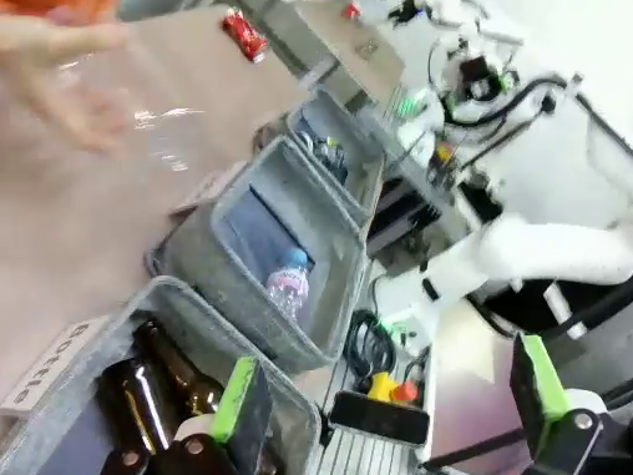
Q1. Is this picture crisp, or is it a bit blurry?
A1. A bit blurry.

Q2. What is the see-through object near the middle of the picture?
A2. It is a clear plastic bottle with a blue cap.

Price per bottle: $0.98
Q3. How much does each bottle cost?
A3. Each bottle costs $0.98.

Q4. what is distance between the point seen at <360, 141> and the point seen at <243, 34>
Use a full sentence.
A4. Measured point to point, the point seen at <360, 141> and the point seen at <243, 34> are 35.0 centimeters apart.

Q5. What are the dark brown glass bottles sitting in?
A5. They are in a grey bin at the lower left.

